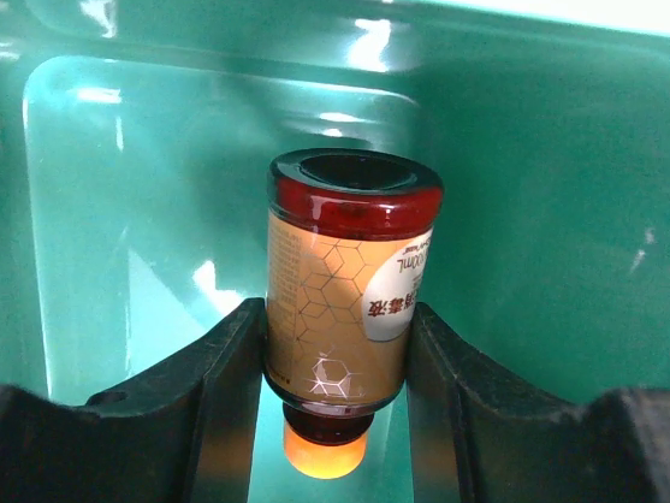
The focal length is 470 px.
Judging by depth only, is the point at x=452, y=400 nearer to the viewer than the point at x=302, y=242? Yes or no?
Answer:
yes
how far is it the point at x=302, y=242 to the point at x=278, y=492
In mm, please.
Answer:
157
What's the depth to the point at x=83, y=82 in mm?
Answer:
154
At what distance from the camera does the point at x=290, y=323 appear in mm?
Answer:
122
Which is more close to camera, the point at x=582, y=418 or the point at x=278, y=492?
Answer:
point at x=582, y=418
Could you estimate how far the point at x=17, y=196 is from the camera in mm?
Answer:
154
